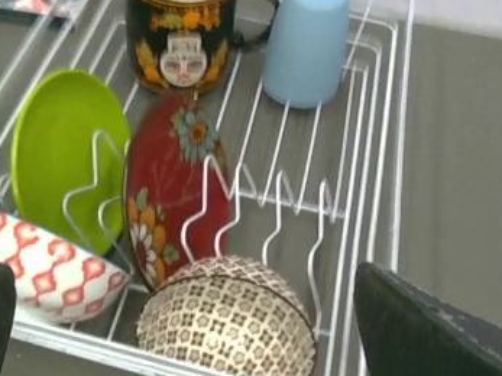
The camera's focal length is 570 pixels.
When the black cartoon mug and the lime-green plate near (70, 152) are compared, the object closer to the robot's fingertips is the lime-green plate.
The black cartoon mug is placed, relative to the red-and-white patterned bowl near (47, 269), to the right in this shot.
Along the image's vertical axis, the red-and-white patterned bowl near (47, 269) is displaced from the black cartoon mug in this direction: down.
